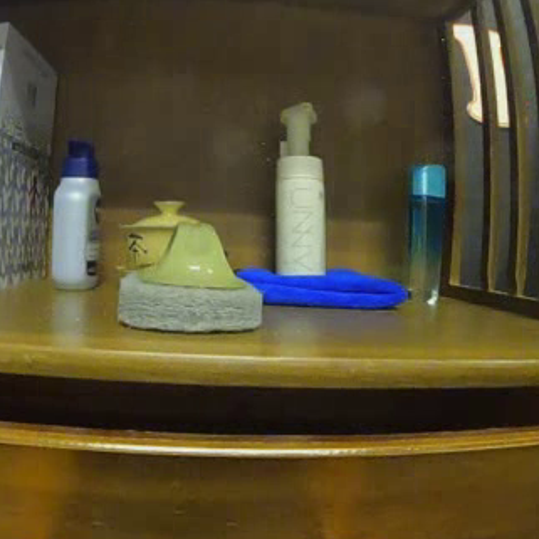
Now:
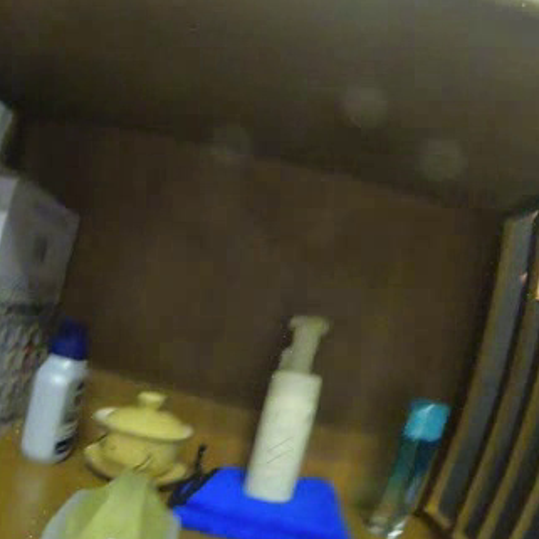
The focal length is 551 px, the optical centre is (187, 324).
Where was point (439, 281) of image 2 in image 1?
[397, 84]
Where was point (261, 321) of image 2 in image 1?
[246, 146]
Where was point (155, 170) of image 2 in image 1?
[115, 26]
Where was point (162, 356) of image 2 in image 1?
[161, 184]
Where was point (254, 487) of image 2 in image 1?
[288, 269]
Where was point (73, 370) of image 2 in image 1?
[88, 187]
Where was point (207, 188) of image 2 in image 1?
[167, 34]
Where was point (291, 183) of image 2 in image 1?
[243, 19]
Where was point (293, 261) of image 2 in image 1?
[262, 82]
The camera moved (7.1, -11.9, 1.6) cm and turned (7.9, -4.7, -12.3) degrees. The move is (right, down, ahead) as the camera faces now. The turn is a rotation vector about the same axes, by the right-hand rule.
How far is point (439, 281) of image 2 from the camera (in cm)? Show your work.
Same point in image 1: (397, 84)
Lens distortion: too large to triangulate
Estimated depth: about 51.0 cm
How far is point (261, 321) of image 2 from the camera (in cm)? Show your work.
Same point in image 1: (246, 146)
Lens distortion: too large to triangulate
Estimated depth: about 53.2 cm
